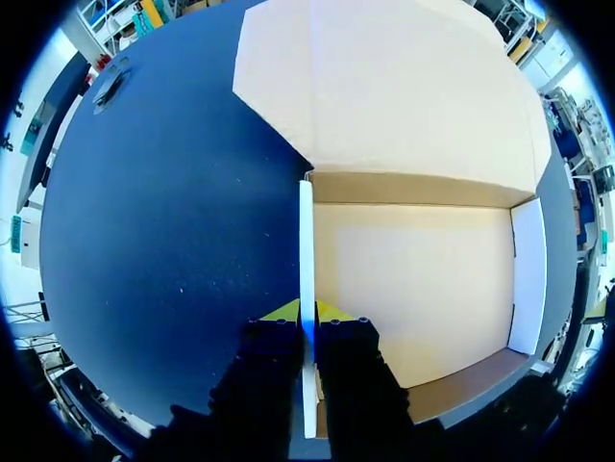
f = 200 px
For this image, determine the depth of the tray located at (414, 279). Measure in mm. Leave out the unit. 111
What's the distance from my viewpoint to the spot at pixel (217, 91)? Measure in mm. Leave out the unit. 135
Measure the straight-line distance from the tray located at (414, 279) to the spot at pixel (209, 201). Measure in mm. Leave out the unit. 139
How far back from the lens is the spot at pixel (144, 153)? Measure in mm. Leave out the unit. 125
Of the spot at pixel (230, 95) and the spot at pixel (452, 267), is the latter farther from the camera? no
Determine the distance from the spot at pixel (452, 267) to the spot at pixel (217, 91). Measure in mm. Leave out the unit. 229
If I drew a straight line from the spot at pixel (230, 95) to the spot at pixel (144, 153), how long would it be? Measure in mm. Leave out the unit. 90
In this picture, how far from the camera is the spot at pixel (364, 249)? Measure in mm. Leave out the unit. 113
